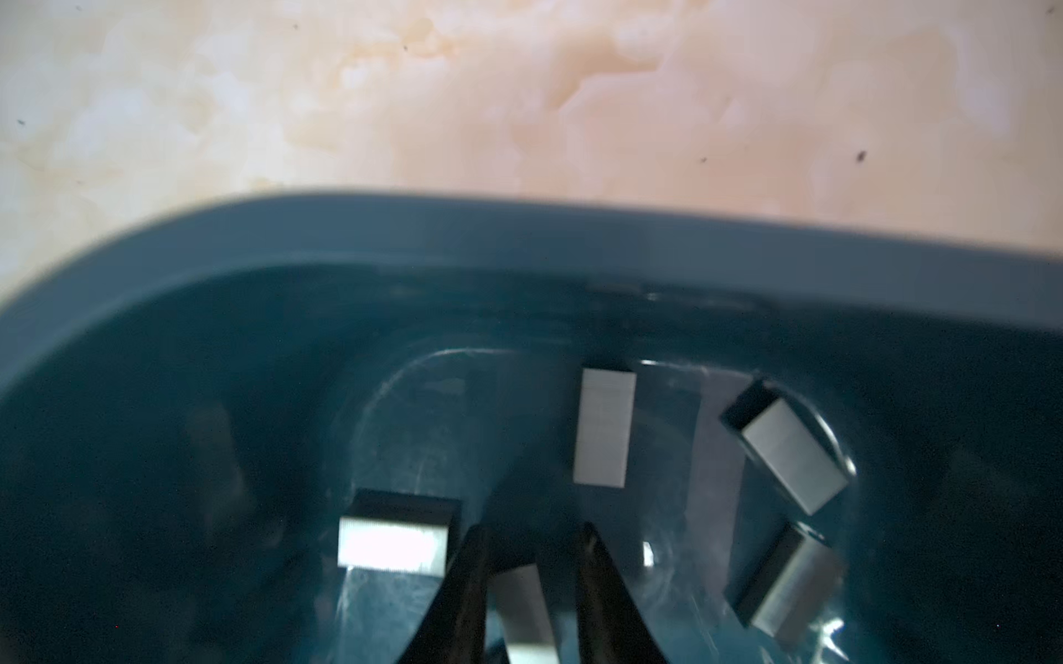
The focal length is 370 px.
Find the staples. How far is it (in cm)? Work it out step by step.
Location: (604, 425)
Endpoints: (598, 485), (610, 370)
Apparent size = √((610 − 598)² + (485 − 370)²) = 116 px
Actual size ≈ 2.7 cm
Depth = focal length × actual size ÷ apparent size = 370 × 2.7 ÷ 116 = 8.6 cm
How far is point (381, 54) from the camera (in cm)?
9.2
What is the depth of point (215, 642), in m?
0.071
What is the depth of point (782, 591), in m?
0.093
